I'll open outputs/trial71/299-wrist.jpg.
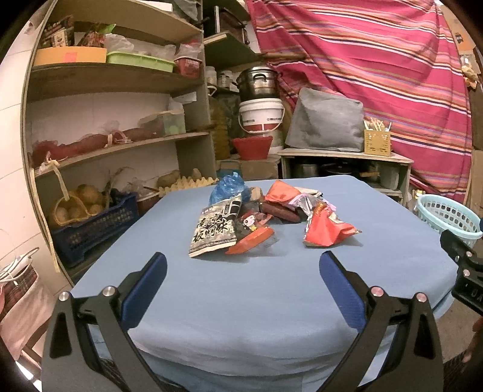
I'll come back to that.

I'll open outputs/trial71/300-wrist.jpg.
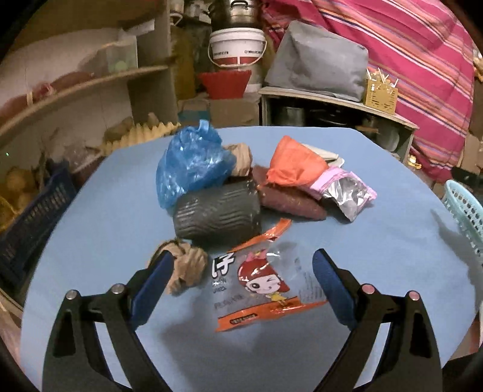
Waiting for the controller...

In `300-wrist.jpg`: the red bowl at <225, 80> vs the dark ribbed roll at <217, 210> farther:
red bowl
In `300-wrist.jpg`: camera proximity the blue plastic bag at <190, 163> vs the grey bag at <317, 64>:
blue plastic bag
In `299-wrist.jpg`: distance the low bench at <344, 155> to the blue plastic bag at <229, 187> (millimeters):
695
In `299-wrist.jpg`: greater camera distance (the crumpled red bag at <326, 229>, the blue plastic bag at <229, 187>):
blue plastic bag
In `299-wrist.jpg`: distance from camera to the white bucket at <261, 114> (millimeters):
1075
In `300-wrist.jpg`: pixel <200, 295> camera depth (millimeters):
140
